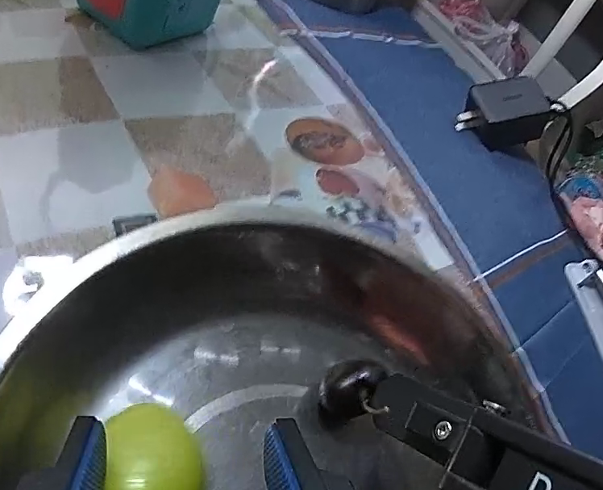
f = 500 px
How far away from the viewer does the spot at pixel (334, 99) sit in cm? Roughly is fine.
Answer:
32 centimeters from the camera.
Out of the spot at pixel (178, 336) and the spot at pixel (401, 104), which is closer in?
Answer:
The spot at pixel (178, 336) is the nearer one.
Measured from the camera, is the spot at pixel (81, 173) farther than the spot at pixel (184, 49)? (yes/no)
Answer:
No.
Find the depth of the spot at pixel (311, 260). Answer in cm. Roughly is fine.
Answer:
About 20 centimeters.
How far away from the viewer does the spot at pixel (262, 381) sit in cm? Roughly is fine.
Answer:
19 centimeters, roughly.
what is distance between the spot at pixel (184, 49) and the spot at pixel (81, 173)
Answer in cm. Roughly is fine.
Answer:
Roughly 13 centimeters.
